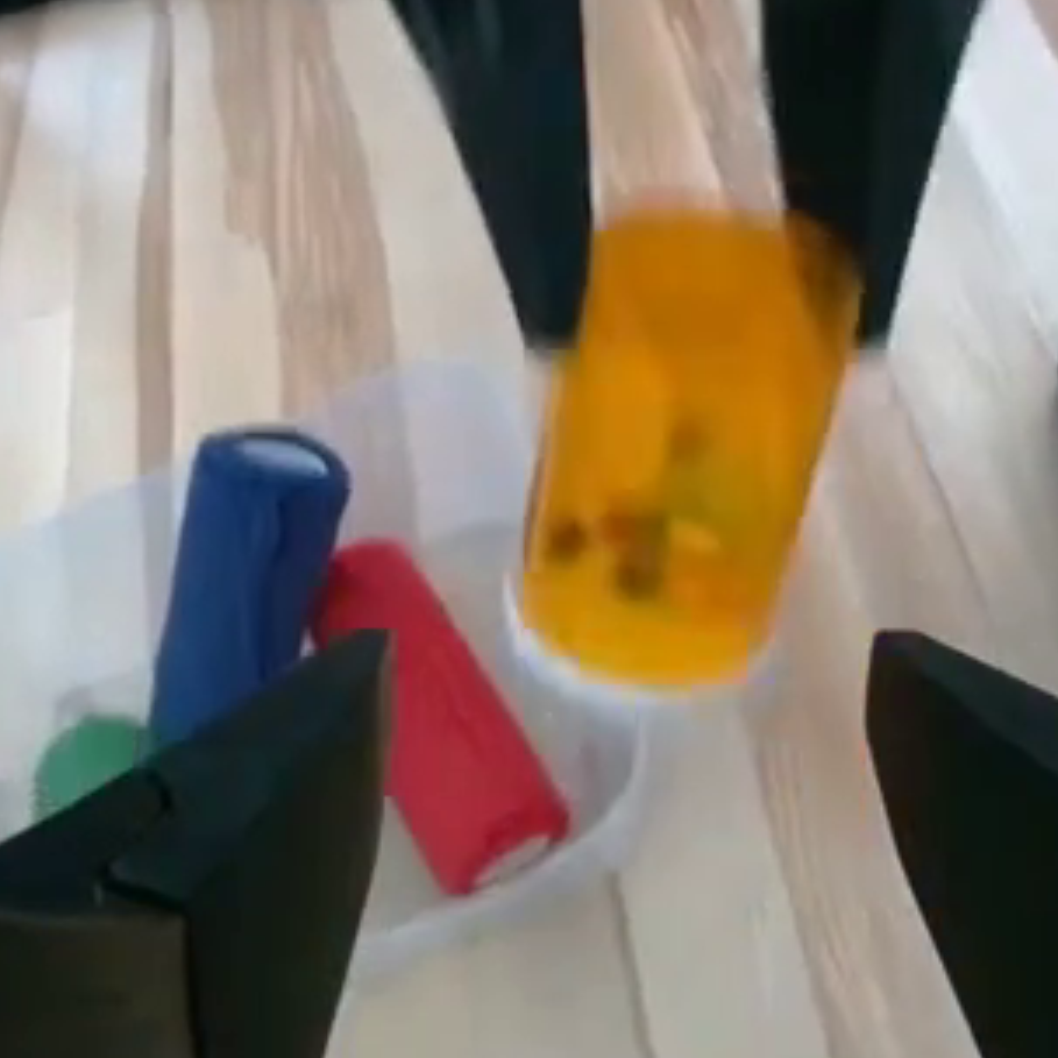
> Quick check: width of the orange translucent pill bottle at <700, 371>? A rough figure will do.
3 centimeters
